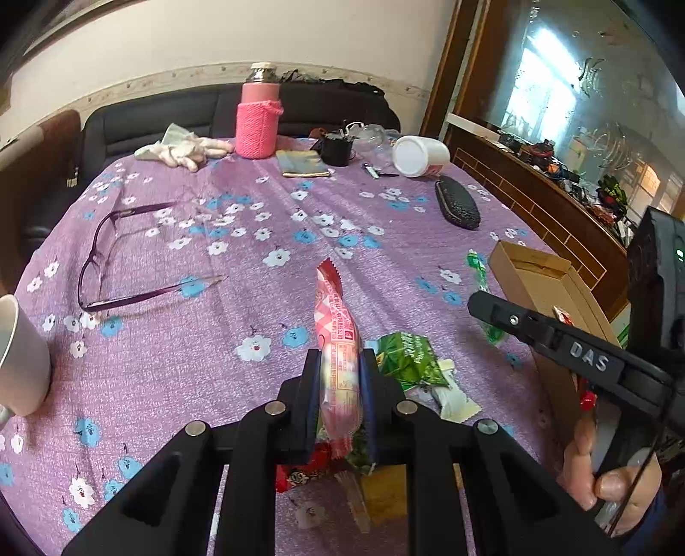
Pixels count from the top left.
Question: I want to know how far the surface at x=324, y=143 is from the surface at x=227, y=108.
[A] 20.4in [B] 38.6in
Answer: [B] 38.6in

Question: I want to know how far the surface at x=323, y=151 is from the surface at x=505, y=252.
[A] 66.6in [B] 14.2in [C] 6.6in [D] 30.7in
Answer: [B] 14.2in

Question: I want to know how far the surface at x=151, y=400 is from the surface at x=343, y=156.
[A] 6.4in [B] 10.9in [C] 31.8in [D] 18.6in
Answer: [D] 18.6in

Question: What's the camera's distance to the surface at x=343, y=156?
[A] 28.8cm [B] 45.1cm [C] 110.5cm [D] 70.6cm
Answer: [B] 45.1cm

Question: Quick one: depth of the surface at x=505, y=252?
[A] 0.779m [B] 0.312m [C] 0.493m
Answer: [B] 0.312m

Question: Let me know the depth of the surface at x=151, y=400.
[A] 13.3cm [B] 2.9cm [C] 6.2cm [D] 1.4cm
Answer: [A] 13.3cm

